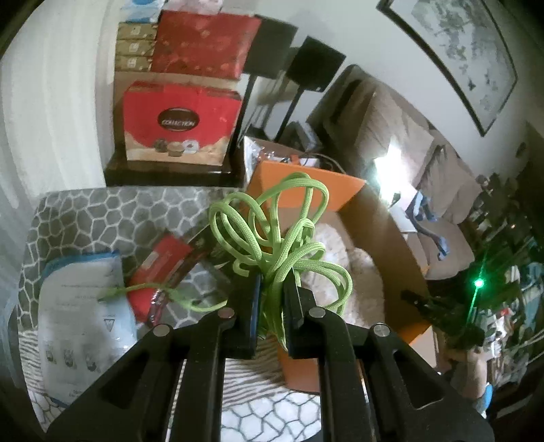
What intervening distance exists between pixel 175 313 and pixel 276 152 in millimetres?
687

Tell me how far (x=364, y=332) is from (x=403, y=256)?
1.049 feet

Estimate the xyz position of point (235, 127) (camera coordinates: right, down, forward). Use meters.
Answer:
(-0.151, -0.406, 0.855)

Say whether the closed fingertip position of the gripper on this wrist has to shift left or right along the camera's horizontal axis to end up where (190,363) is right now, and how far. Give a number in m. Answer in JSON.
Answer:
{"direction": "left", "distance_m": 0.024}

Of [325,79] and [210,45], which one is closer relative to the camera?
[210,45]

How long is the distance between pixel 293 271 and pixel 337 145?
0.81 meters

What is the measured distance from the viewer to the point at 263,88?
899 millimetres

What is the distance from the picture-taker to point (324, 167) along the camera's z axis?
82.4 cm

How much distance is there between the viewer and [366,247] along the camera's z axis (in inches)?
15.43

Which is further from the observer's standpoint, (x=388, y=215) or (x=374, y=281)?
(x=388, y=215)

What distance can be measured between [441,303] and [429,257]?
88.5 centimetres

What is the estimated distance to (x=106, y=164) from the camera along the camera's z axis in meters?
0.50

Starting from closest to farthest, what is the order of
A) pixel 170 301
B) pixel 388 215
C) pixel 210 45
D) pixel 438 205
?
pixel 170 301 < pixel 388 215 < pixel 210 45 < pixel 438 205

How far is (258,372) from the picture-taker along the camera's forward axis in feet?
0.66

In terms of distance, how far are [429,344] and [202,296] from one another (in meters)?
0.49

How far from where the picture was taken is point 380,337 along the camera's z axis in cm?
6.2

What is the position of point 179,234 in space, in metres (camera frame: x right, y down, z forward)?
(-0.128, 0.020, 0.278)

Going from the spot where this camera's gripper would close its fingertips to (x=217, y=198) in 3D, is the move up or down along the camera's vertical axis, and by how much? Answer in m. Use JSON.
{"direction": "up", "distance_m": 0.070}

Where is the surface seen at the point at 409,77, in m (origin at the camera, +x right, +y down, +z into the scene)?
(0.819, -0.838, 0.814)

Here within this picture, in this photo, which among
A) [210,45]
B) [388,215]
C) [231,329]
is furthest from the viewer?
[210,45]

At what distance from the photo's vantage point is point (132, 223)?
255 millimetres

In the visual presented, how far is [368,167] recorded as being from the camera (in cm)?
61.9

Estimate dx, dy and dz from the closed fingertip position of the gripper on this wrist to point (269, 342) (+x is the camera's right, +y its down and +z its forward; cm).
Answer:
(-0.1, 11.8, 10.1)

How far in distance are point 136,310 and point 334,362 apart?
20.8 centimetres

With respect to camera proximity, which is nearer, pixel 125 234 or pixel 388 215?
pixel 125 234

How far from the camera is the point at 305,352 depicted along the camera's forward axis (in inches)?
2.63

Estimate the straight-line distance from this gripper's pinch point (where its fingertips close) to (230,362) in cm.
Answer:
15.5
